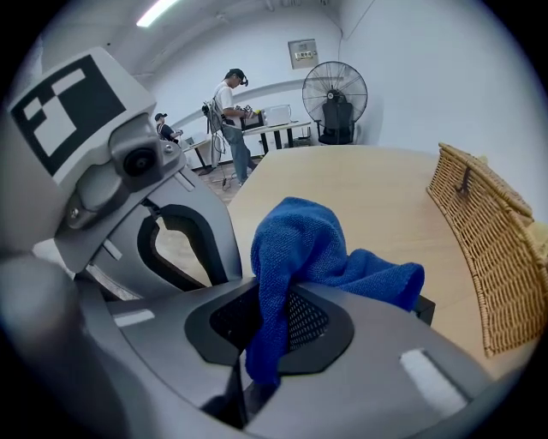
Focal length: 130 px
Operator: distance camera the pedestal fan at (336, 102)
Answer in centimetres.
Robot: 123.1 cm
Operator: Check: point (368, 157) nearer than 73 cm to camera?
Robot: yes
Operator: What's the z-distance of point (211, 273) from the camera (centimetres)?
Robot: 8.5 cm
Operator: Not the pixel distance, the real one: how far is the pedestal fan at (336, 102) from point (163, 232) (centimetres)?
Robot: 289.1 cm
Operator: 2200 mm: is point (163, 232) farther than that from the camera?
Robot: no
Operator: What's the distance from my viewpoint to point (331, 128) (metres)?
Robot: 1.582 m
